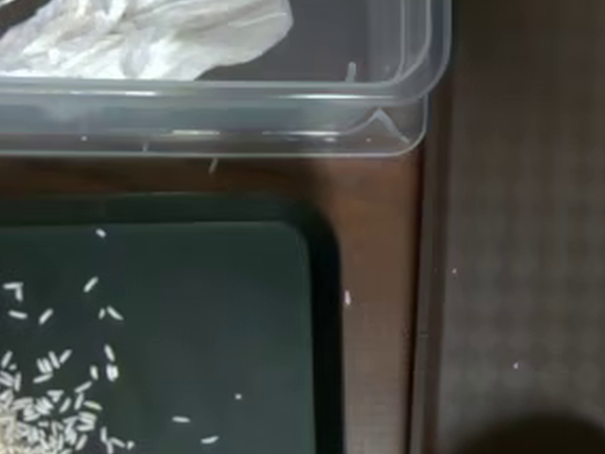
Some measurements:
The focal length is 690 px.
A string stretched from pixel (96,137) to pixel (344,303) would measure twelve centimetres.
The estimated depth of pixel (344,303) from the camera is thirty-one centimetres.
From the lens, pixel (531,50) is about thirty-two centimetres away.
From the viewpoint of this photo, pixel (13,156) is thirty-one centimetres away.
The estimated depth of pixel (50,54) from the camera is twenty-seven centimetres.
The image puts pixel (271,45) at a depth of twenty-nine centimetres.
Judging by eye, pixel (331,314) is thirty-one centimetres from the camera.
